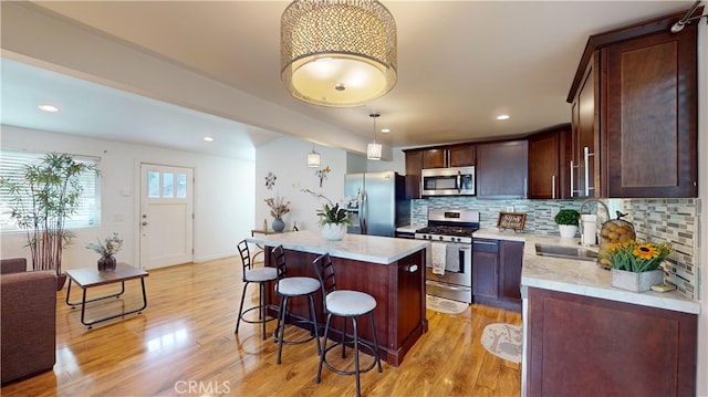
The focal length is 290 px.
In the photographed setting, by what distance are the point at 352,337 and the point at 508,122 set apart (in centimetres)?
306

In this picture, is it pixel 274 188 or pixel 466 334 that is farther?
pixel 274 188

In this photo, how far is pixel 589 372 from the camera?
1523 mm

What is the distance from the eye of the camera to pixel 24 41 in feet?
4.95

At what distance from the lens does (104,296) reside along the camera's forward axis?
3844mm

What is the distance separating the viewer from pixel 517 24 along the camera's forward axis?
157cm

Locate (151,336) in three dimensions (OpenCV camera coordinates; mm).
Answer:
(-1995, 1359, 2812)

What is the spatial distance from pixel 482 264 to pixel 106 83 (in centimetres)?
415

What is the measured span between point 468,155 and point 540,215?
129cm

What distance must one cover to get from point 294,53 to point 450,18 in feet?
3.05

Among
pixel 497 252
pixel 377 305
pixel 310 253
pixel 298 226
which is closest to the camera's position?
pixel 377 305

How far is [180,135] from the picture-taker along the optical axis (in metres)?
4.73

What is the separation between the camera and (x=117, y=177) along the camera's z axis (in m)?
4.99

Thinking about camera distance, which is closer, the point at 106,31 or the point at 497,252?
the point at 106,31

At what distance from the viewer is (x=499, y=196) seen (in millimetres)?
4004

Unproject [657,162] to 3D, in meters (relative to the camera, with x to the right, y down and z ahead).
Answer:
(1.50, -0.18, 1.41)

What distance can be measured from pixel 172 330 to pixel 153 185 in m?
3.62

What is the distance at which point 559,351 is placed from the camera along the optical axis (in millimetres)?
1600

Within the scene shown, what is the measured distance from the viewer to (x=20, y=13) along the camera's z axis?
149 cm

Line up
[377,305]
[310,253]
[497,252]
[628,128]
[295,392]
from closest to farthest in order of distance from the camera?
[628,128], [295,392], [377,305], [310,253], [497,252]

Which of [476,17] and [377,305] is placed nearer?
[476,17]

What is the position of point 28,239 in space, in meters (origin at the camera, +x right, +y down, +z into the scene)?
(-4.63, 0.58, 4.07)

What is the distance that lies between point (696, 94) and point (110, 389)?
3.86m
